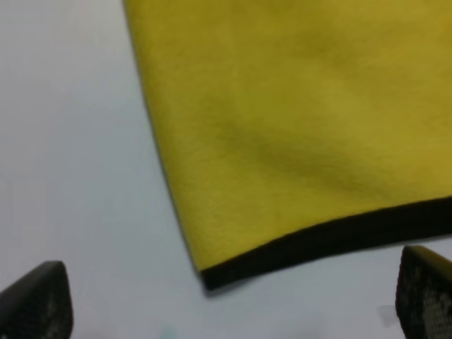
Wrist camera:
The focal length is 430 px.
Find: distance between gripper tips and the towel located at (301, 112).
About 0.097 metres
